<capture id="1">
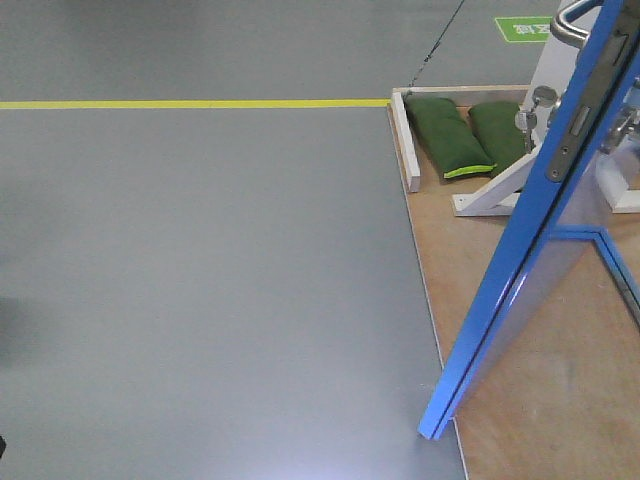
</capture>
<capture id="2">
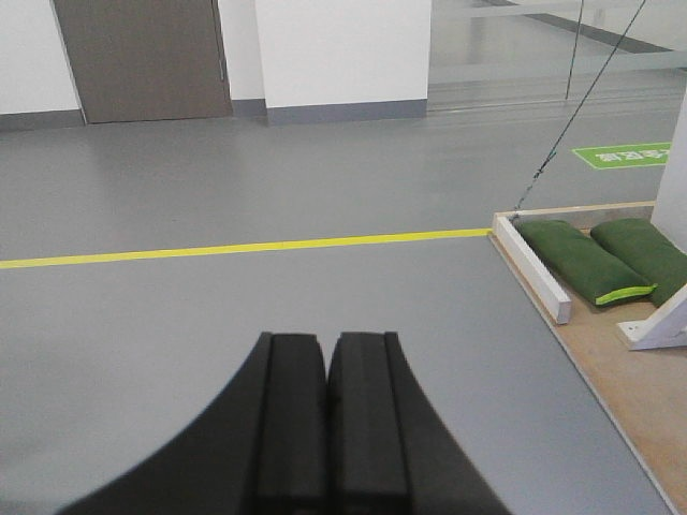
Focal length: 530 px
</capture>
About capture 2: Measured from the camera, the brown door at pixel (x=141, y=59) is 3.2 metres away.
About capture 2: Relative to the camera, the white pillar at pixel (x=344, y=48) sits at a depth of 3.0 metres.
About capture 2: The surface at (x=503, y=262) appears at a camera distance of 1.8 metres.
